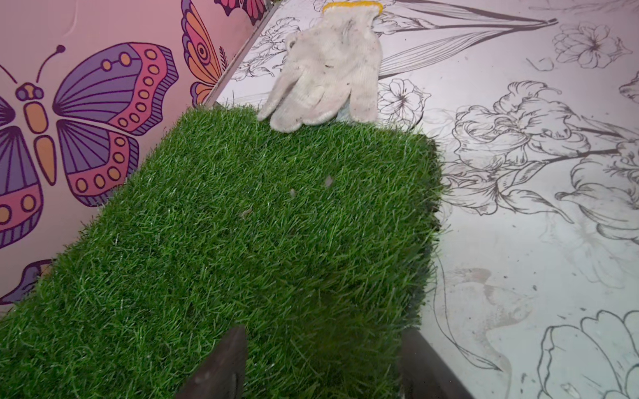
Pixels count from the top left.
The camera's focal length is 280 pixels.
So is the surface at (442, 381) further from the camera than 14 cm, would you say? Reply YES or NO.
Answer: NO.
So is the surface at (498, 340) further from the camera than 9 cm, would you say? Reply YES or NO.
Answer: YES.
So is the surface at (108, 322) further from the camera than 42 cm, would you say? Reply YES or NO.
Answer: NO.
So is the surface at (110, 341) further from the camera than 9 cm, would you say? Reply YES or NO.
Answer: YES.
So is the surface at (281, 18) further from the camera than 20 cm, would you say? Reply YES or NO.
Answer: YES.
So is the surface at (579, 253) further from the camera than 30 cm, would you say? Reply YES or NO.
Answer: NO.
